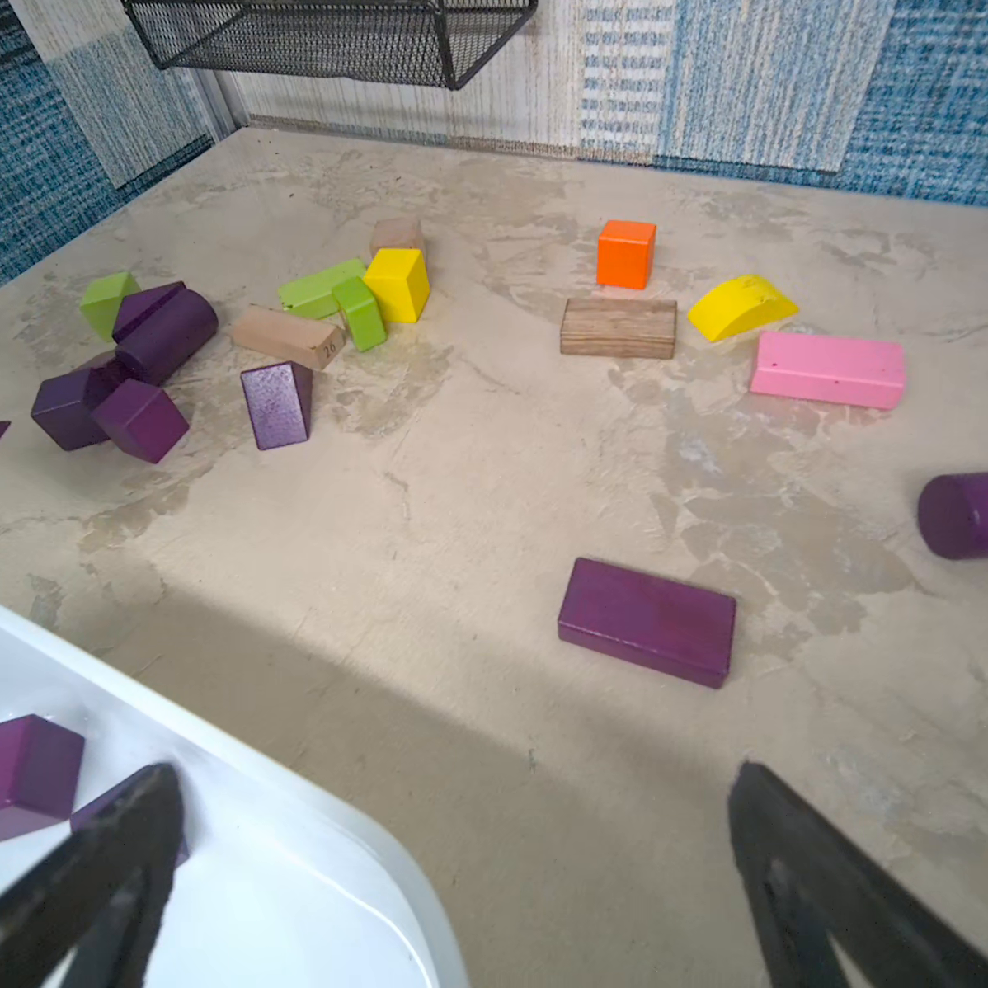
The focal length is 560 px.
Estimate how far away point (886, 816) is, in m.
0.171
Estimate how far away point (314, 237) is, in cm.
44.1
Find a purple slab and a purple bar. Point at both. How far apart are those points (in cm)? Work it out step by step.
Purple slab: pixel (651, 622), depth ≈ 20.2 cm
Purple bar: pixel (277, 388), depth ≈ 30.1 cm
Offset in the image plane ≈ 19.3 cm
Depth offset = 30.1 - 20.2 = 9.9 cm
Distance = √(offset in the image plane² + depth offset²) = √(19.3² + 9.9²) = 21.7 cm
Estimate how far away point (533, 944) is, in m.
0.167
